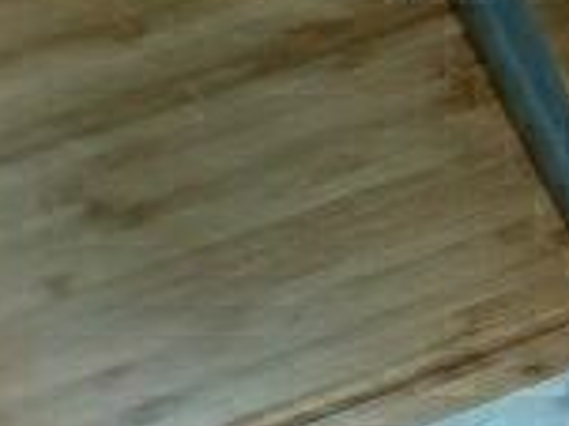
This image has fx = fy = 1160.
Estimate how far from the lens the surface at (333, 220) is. approx. 411 millimetres
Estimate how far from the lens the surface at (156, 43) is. approx. 417 millimetres
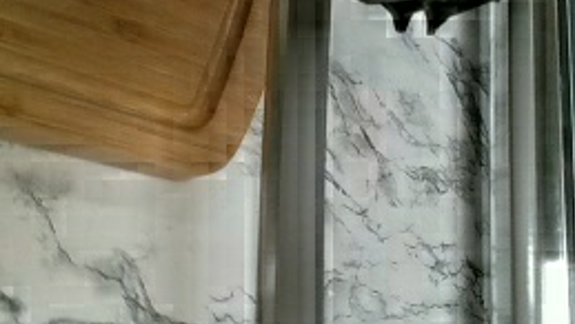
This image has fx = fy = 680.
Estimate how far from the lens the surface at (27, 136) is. approx. 217 millimetres
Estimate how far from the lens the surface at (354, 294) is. approx. 298 millimetres
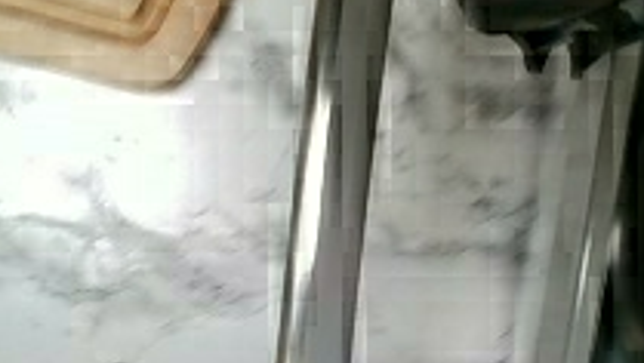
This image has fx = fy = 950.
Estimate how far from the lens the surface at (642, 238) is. approx. 336 millimetres
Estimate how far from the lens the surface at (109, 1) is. approx. 348 millimetres
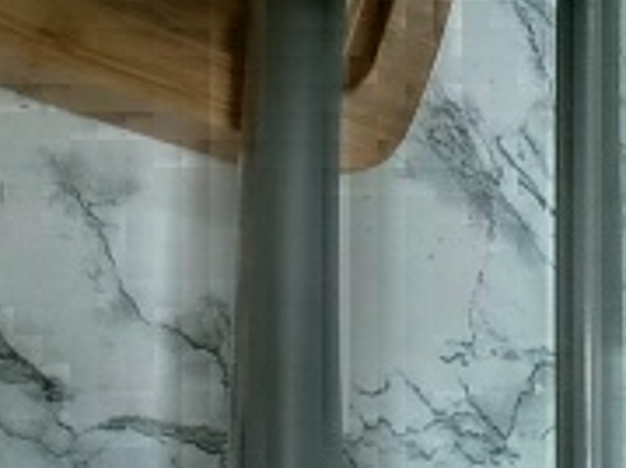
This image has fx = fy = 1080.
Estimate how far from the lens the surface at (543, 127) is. approx. 280 millimetres
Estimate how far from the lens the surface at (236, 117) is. approx. 199 millimetres
